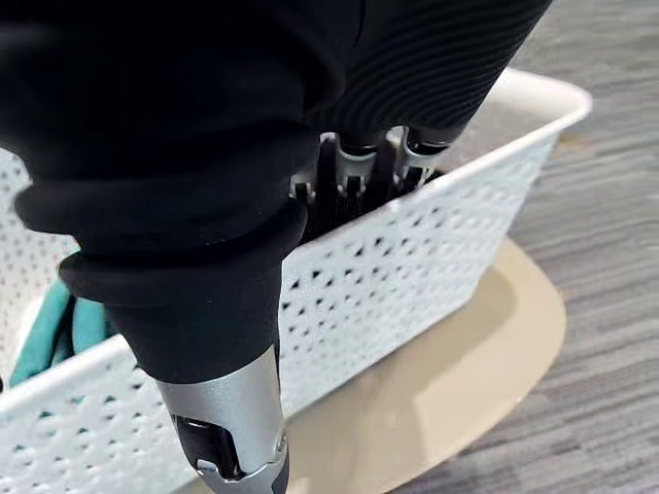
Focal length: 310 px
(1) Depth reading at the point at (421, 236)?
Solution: 151 millimeters
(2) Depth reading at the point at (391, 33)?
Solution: 62 millimeters
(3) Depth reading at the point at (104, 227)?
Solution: 49 millimeters
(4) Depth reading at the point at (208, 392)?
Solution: 72 millimeters
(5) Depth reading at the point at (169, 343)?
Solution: 62 millimeters
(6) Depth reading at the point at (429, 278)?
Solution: 182 millimeters
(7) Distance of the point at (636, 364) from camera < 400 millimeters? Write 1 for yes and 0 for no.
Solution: 0
